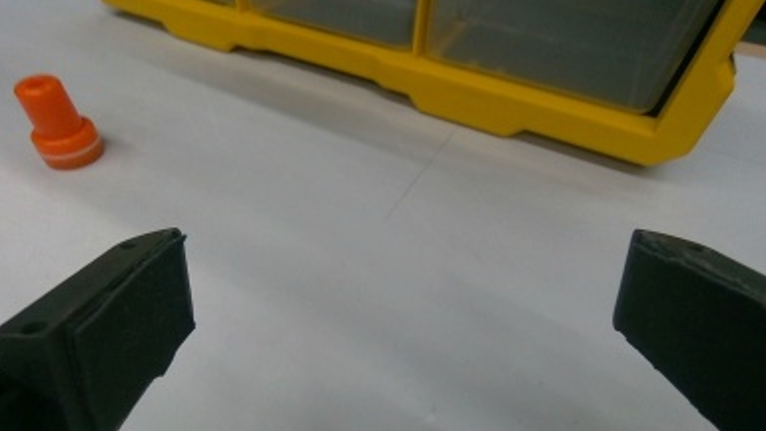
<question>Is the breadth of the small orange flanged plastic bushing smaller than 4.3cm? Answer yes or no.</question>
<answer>Yes</answer>
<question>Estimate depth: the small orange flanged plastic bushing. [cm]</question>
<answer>19.1cm</answer>
